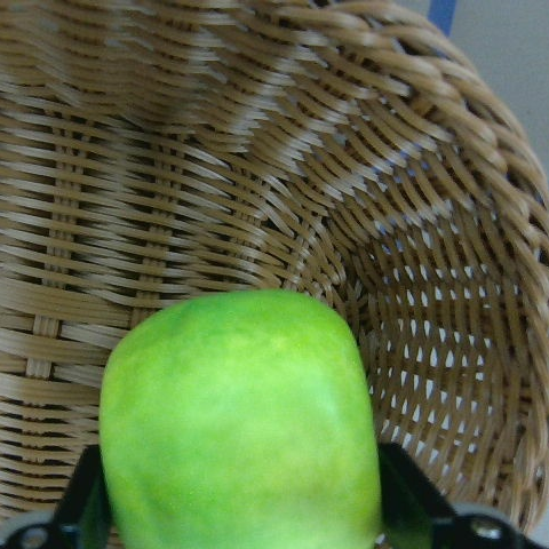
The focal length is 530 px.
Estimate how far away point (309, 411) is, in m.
0.131
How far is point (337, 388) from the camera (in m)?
0.135
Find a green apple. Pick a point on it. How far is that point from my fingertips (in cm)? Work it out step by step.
Where the fingertips would meet: pixel (240, 466), depth ≈ 16.0 cm
Green apple: pixel (238, 443), depth ≈ 12.9 cm
Ahead = object depth - fingertip depth = 12.9 - 16.0 = -3.1 cm
Right of the fingertips ≈ -0.3 cm
Down from the fingertips ≈ -1.7 cm
Total distance = sqrt(ahead^2 + right^2 + down^2) = sqrt((-3.1)^2 + (-0.3)^2 + (-1.7)^2) = 3.5 cm
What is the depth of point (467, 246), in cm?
16.5
